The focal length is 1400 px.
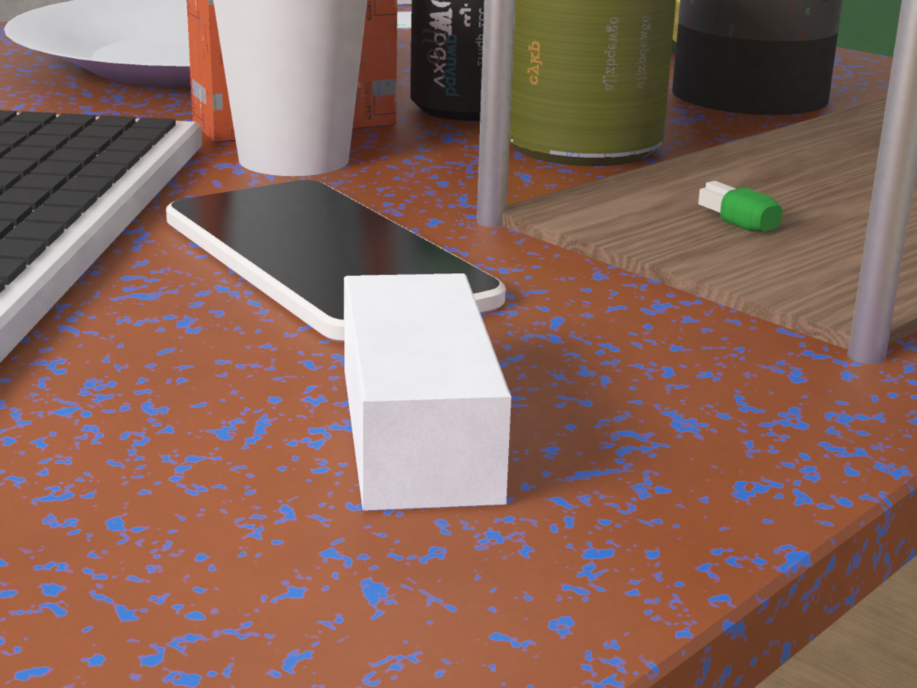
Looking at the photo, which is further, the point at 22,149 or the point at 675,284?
the point at 22,149

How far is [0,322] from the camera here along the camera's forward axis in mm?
439

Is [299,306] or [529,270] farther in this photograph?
[529,270]

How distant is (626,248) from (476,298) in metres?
0.08

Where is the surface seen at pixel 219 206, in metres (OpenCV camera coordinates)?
(-0.096, -0.056, 0.565)

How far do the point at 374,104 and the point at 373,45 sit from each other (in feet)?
0.10

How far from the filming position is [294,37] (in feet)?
1.97

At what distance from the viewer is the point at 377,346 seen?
381mm

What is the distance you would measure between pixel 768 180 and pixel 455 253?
16.7 cm

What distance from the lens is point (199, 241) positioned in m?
0.54

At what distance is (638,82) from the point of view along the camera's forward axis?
64.4 centimetres

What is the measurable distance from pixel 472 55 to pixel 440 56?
17 millimetres

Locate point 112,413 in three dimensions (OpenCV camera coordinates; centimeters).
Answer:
(-10.2, 2.0, 41.3)

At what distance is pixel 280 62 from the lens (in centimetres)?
60.5

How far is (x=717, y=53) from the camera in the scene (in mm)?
754

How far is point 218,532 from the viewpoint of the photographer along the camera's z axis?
354 millimetres

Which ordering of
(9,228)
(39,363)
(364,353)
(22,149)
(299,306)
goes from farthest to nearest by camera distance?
(22,149)
(9,228)
(299,306)
(39,363)
(364,353)

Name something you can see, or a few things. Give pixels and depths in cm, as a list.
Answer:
- box (424,394): 35.5 cm
- plug (742,206): 55.8 cm
